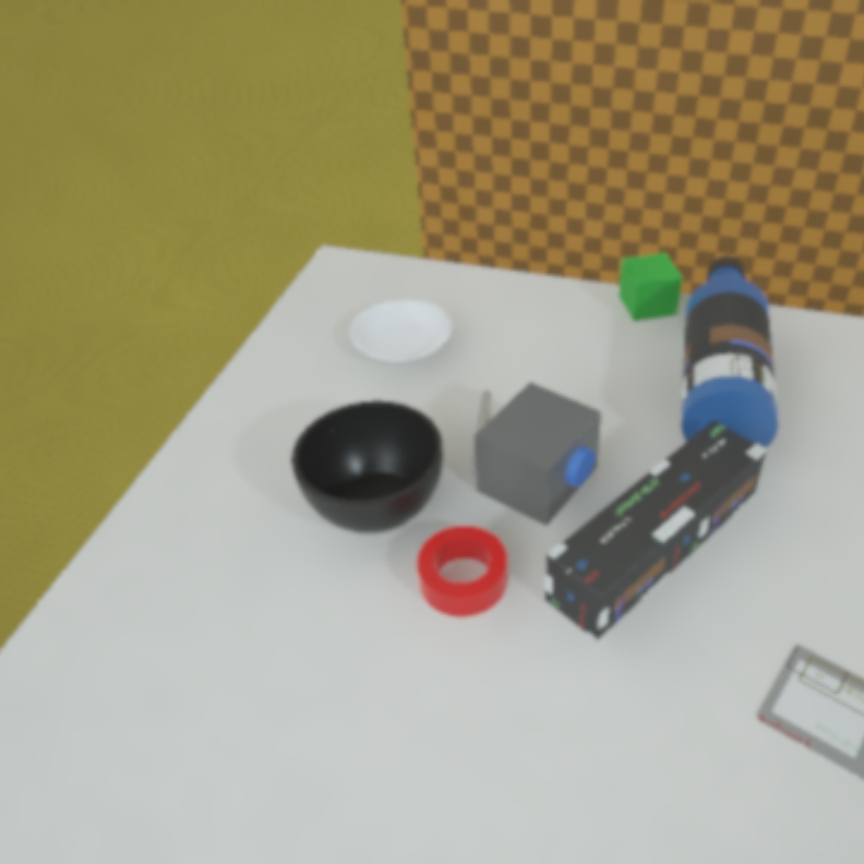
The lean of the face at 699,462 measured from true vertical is 90 degrees.
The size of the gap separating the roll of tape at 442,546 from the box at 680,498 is 0.9 inches.
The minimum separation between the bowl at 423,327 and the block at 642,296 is 5.6 inches.
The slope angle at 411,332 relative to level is 2 degrees.
